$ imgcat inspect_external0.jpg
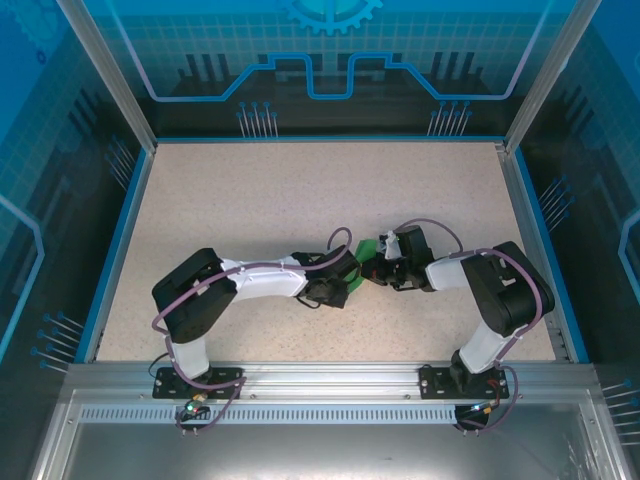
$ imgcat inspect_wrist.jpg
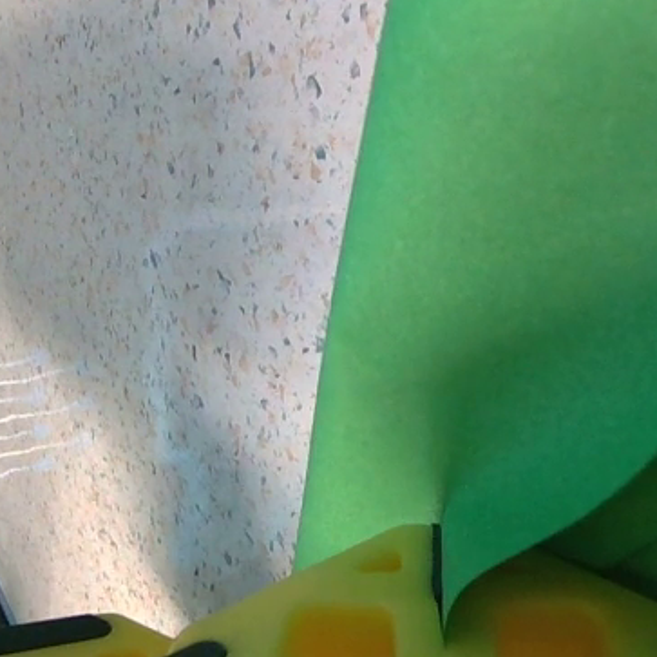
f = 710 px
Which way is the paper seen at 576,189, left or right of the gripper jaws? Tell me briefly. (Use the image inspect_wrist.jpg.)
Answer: Right, as far as I can tell.
